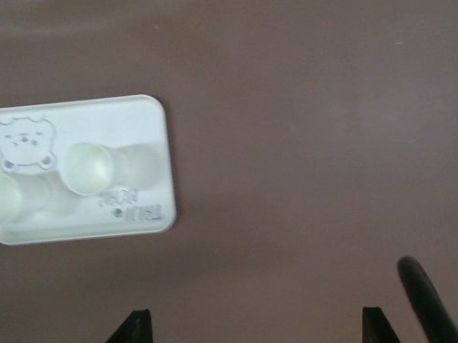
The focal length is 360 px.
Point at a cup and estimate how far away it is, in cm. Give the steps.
Location: (12, 195)
Opposite edges: (16, 173), (16, 218)
Apparent size = 218 − 173 = 45 px
Real size ≈ 6.4 cm
Distance from the camera = focal length × real size ÷ apparent size = 360 × 6.4 ÷ 45 = 51.2 cm
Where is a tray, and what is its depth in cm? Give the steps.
Location: (26, 139)
Opposite edges: (70, 101), (84, 238)
Apparent size = √((84 − 70)² + (238 − 101)²) = 138 px
Real size ≈ 22.6 cm
Distance from the camera = focal length × real size ÷ apparent size = 360 × 22.6 ÷ 138 = 59.0 cm
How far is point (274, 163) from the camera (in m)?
0.578
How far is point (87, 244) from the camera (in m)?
0.596
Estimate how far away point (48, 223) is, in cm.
59.2
